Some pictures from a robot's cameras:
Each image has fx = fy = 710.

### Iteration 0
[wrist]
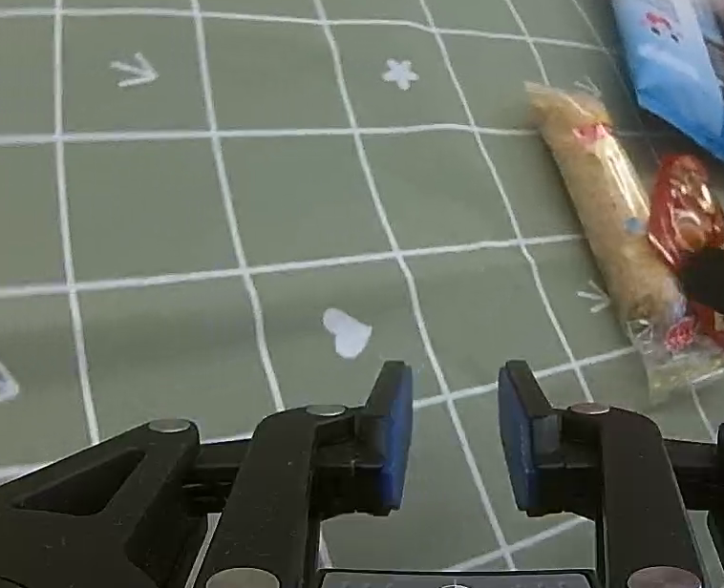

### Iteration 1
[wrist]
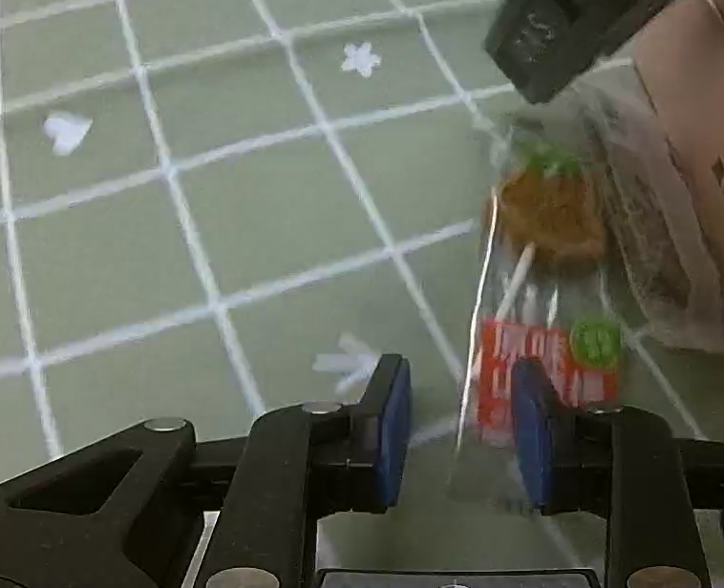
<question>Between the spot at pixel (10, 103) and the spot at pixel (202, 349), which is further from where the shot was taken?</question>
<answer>The spot at pixel (10, 103) sits farther back.</answer>
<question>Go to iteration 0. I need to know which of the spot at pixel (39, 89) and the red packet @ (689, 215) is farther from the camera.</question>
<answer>Probably the red packet @ (689, 215).</answer>
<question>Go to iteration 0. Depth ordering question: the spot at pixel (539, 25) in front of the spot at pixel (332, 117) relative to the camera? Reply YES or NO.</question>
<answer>NO</answer>
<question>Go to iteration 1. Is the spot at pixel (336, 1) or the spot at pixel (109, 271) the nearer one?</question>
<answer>Going with the spot at pixel (109, 271).</answer>
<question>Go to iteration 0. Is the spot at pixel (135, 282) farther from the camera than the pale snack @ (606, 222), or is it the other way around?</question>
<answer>The pale snack @ (606, 222) is the more distant one.</answer>
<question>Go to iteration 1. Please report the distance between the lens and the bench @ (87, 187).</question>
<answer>Roughly 196 millimetres.</answer>
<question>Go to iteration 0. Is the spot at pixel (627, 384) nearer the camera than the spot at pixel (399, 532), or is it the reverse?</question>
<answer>The spot at pixel (399, 532) is nearer.</answer>
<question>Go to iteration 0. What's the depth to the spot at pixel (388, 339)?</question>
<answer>Roughly 210 millimetres.</answer>
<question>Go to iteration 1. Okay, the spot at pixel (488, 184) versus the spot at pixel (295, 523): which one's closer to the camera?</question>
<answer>the spot at pixel (295, 523)</answer>
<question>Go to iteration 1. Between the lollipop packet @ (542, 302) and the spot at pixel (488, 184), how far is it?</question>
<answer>42 millimetres or so.</answer>
